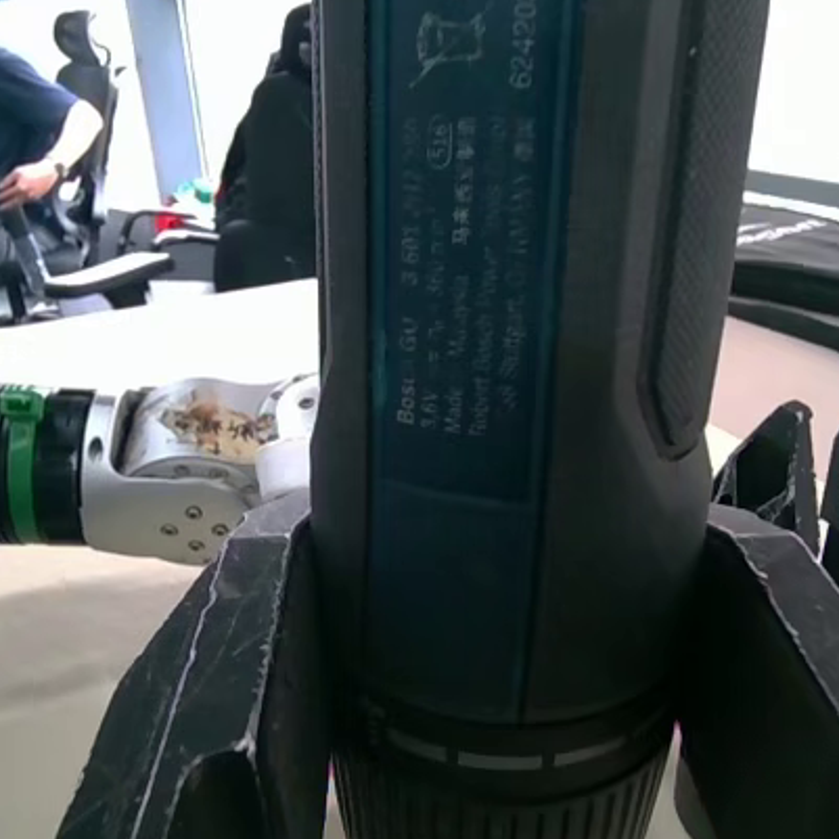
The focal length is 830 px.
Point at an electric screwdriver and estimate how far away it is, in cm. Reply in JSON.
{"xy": [540, 88], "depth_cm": 5.8}
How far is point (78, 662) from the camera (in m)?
0.297
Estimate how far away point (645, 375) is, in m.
0.064
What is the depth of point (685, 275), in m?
0.063
